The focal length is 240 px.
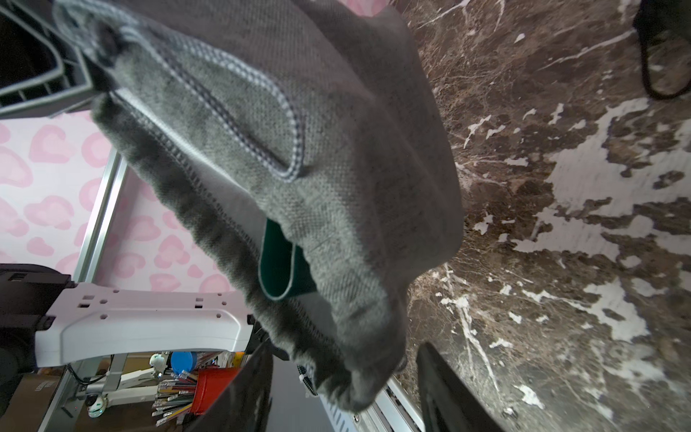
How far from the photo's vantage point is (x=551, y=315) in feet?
0.66

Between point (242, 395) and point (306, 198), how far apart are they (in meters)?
0.05

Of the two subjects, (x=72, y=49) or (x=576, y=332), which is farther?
(x=576, y=332)

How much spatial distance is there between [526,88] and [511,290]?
20.5cm

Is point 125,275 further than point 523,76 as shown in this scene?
Yes

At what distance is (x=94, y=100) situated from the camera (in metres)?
0.09

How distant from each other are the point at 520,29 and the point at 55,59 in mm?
408

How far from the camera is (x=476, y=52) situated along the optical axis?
0.33 metres

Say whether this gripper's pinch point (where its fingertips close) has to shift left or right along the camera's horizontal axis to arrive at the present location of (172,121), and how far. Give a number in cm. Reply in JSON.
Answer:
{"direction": "left", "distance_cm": 4.9}

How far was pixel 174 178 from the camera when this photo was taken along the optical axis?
11.1 cm

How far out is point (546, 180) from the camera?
9.04 inches

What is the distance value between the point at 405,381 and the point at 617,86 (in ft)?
1.12

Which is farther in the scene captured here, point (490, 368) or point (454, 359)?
point (454, 359)

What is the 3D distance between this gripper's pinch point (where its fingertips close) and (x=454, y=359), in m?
0.22

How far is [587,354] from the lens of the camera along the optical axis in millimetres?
180

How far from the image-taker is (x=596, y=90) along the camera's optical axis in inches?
8.53

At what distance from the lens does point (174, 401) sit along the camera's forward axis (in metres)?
0.58

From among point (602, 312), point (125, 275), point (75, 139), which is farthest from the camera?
point (125, 275)

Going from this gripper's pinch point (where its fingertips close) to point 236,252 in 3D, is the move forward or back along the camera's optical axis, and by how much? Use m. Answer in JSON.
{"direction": "forward", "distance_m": 0.025}

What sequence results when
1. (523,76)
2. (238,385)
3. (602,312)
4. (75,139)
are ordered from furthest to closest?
1. (75,139)
2. (523,76)
3. (602,312)
4. (238,385)

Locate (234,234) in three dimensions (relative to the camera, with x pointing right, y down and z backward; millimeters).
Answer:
(-54, 8, -121)

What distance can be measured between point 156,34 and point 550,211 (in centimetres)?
28.8

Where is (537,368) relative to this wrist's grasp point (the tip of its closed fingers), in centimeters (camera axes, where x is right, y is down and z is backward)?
(16.1, 6.7, -10.5)

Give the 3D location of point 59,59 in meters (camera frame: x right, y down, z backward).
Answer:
(-0.099, -0.051, -0.084)

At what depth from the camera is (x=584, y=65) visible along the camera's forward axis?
228 millimetres

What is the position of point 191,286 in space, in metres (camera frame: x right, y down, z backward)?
(-0.381, 0.165, -0.610)

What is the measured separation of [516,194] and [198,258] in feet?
2.15
